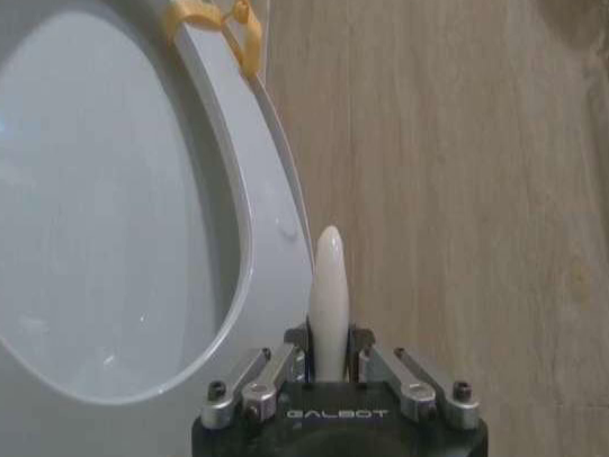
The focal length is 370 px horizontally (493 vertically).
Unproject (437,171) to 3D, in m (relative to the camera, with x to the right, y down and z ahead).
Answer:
(0.233, -0.075, 0.635)

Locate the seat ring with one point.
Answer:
(119, 323)

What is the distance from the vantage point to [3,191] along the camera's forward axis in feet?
0.843

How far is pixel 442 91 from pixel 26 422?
2.201 ft

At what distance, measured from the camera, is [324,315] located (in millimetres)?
198

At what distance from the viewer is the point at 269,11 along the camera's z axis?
105.2 cm

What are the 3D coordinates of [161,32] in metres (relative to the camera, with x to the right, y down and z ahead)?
(-0.151, -0.155, 0.389)

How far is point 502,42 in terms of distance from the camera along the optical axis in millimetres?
609

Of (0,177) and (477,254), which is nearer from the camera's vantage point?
(0,177)

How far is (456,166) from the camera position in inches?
24.20

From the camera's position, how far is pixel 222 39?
0.430 meters

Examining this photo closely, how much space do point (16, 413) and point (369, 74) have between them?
0.736m

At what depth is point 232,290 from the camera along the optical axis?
33.5cm

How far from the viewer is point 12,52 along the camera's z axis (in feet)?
0.928

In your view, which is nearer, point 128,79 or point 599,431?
point 128,79

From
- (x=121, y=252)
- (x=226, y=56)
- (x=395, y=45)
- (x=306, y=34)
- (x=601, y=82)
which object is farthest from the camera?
(x=306, y=34)

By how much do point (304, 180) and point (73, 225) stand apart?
57.5 centimetres

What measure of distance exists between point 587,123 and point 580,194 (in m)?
0.080
